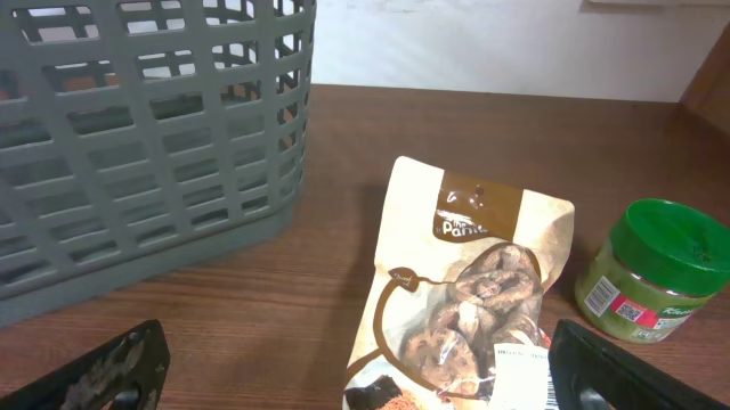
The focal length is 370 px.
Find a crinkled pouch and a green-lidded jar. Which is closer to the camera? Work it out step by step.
Crinkled pouch: pixel (475, 238), depth: about 29.8 cm
Green-lidded jar: pixel (657, 273), depth: about 22.3 cm
Compare the depths: 22.3 < 29.8
Closer to the camera: green-lidded jar
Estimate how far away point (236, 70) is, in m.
0.20
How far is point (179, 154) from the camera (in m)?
0.22
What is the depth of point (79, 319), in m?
0.26
